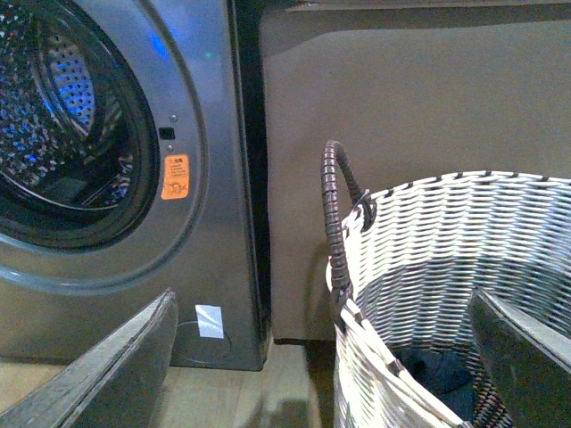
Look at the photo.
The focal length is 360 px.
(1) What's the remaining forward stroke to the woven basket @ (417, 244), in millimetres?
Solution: 295 millimetres from the fingertips.
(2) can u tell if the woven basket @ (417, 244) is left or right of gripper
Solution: Easy: right.
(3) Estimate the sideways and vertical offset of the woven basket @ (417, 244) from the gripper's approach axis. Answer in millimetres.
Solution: Move 156 millimetres to the right and 182 millimetres down.
